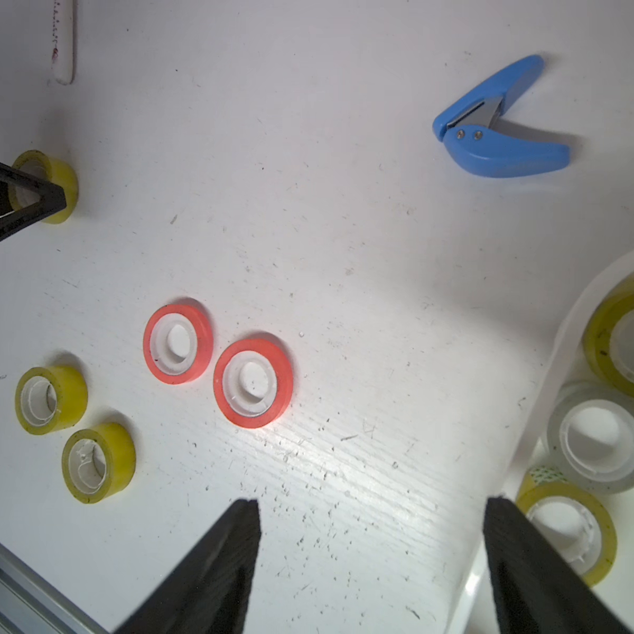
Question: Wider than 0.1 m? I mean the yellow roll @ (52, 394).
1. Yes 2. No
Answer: 2.

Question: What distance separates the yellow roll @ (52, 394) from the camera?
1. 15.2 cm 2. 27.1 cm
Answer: 2.

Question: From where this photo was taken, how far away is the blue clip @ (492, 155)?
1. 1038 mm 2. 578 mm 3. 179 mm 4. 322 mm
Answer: 3.

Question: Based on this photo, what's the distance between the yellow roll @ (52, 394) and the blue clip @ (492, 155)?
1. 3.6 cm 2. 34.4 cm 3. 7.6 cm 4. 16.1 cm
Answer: 2.

